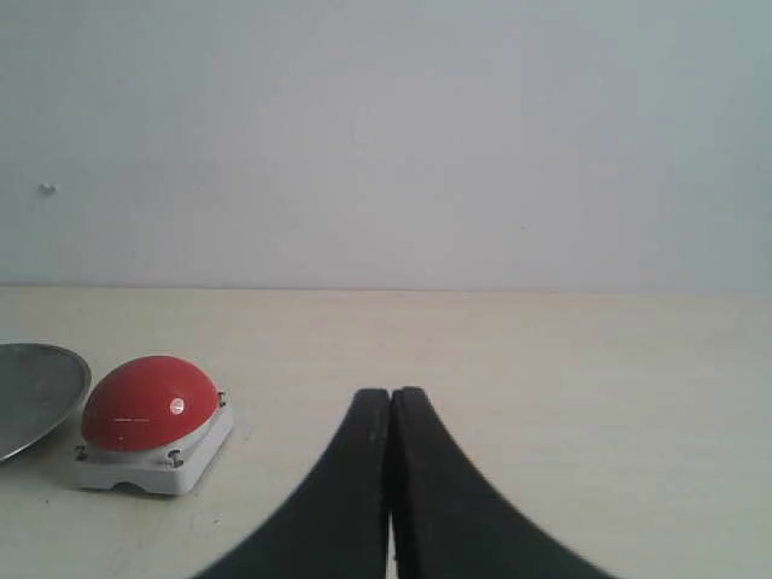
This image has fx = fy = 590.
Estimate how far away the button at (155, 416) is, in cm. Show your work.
Physical size ≈ 9.2 cm
Opposite edges: (149, 492), (161, 356)
Size in pixels = √((161 − 149)² + (492 − 356)²) = 137 px
Distance = focal length × physical size ÷ size in pixels = 590 × 9.2 ÷ 137 = 39.6 cm
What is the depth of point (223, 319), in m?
0.655
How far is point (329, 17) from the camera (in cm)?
60.3
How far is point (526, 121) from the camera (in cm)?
63.4
